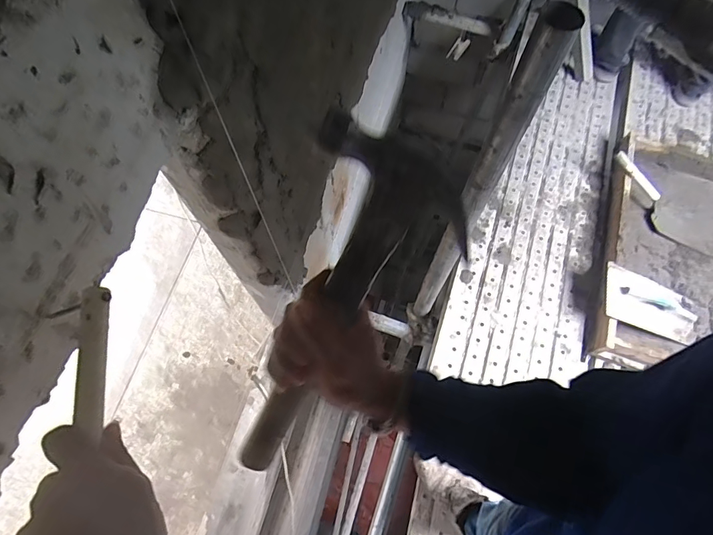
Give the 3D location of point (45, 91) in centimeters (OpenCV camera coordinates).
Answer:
(-23.2, -13.1, 32.4)

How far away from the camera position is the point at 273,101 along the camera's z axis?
2.236ft

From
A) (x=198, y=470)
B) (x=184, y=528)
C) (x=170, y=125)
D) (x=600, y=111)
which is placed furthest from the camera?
(x=198, y=470)

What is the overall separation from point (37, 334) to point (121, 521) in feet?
0.62

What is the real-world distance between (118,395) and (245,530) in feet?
4.37

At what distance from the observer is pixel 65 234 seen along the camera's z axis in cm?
37.4

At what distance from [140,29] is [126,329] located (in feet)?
8.04

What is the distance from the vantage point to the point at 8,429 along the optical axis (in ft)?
1.21

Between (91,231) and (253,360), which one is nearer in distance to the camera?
(91,231)

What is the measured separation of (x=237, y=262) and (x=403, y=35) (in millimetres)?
1349

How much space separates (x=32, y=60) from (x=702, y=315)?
5.270 ft

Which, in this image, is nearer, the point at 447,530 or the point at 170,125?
the point at 170,125

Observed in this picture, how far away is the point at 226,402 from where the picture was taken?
2.46 m

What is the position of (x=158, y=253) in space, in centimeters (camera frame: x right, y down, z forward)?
(-123.9, -9.0, 272.6)

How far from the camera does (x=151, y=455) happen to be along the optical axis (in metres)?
2.26

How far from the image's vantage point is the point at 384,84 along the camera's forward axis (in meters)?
1.78

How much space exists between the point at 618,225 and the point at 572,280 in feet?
0.67

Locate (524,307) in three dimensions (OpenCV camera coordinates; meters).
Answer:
(0.494, 0.117, 1.277)

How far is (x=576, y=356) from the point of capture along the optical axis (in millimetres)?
1235

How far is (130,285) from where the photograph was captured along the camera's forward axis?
8.378ft

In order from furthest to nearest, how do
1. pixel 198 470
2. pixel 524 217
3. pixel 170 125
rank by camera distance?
pixel 198 470
pixel 524 217
pixel 170 125

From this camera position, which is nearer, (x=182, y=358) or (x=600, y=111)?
(x=600, y=111)

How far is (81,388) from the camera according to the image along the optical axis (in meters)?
0.33
